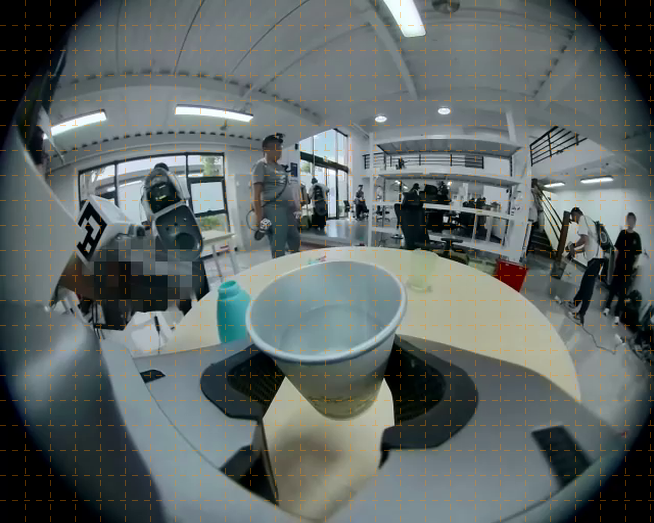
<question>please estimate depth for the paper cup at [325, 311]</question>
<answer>~0.10 m.</answer>
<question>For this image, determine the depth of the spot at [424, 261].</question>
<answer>~0.38 m.</answer>
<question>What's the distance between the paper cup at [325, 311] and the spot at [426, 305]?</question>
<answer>~0.33 m.</answer>
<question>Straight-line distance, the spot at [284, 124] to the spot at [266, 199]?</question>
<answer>~2.62 m.</answer>
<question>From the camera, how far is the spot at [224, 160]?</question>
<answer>~2.97 m.</answer>
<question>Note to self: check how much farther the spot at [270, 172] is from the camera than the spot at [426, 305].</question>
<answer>~1.04 m.</answer>
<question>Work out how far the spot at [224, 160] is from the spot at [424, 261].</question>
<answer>~4.67 m.</answer>
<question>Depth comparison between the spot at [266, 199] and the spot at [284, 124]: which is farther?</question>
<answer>The spot at [284, 124].</answer>
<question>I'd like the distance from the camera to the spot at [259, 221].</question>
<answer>~1.45 m.</answer>
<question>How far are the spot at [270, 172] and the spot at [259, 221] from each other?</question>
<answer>~0.52 m.</answer>
